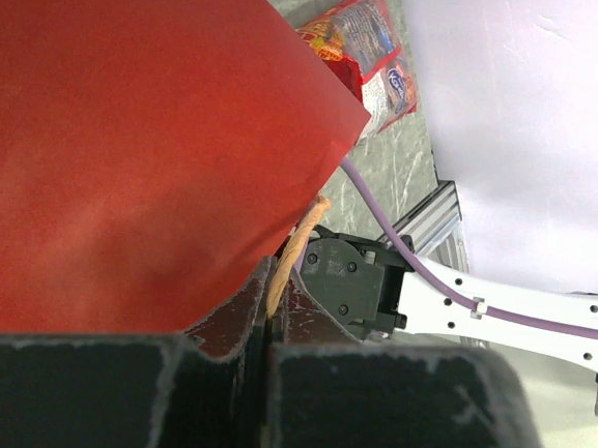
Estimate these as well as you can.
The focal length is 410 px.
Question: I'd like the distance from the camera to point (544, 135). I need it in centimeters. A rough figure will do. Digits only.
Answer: 68

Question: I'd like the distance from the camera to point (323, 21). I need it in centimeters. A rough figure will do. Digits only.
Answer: 49

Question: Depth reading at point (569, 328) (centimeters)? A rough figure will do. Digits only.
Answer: 29

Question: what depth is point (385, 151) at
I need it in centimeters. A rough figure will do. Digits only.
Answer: 67

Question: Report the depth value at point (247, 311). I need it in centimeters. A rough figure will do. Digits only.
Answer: 9

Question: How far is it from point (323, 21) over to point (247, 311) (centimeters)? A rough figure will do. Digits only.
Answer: 48

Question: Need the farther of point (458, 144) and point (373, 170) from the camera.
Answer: point (458, 144)

